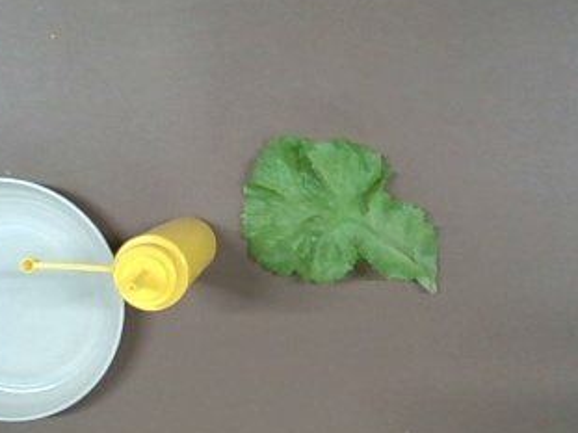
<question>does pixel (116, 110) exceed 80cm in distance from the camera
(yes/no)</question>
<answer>no</answer>
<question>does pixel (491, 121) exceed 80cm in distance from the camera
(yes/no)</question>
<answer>no</answer>
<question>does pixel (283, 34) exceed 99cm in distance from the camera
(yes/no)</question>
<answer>no</answer>
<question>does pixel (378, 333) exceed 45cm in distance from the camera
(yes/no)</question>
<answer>yes</answer>
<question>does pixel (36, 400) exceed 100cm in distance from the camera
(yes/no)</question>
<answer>no</answer>
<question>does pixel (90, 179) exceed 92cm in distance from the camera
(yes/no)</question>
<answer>no</answer>
